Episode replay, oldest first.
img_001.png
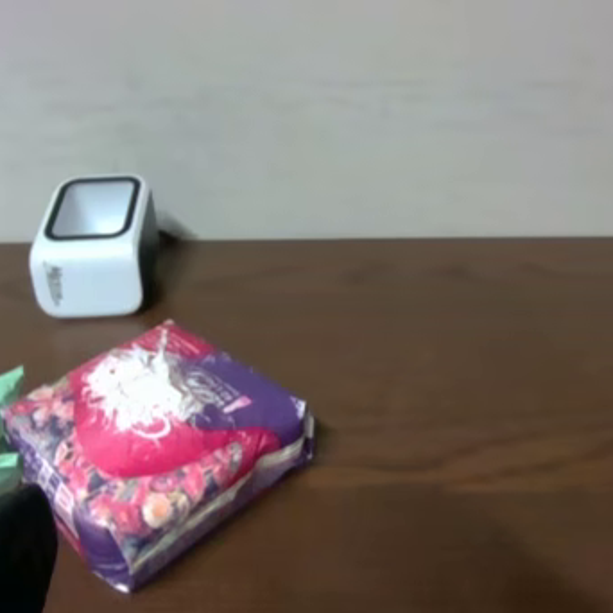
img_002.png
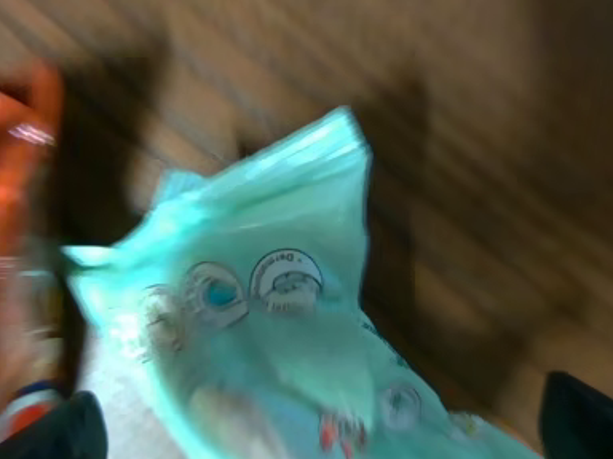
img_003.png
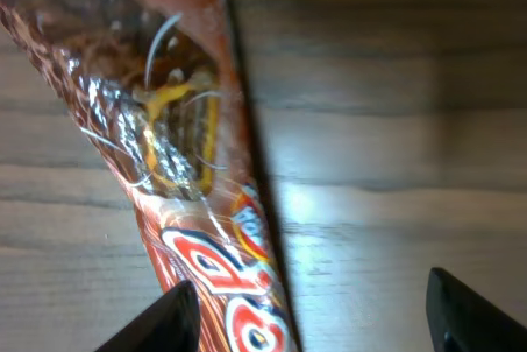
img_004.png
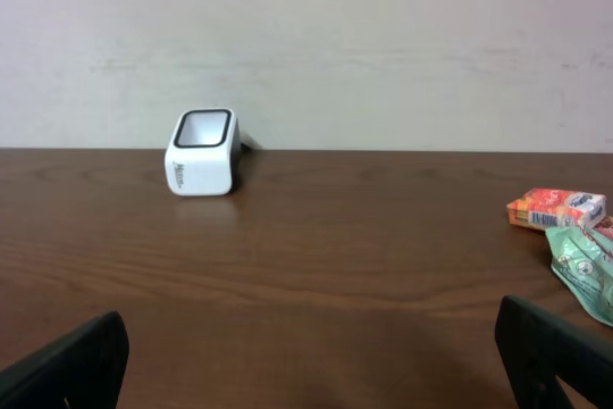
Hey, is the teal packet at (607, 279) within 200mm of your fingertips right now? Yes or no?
no
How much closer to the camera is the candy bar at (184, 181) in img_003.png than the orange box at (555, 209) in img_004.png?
266mm
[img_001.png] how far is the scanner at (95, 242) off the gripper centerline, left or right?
left by 187mm
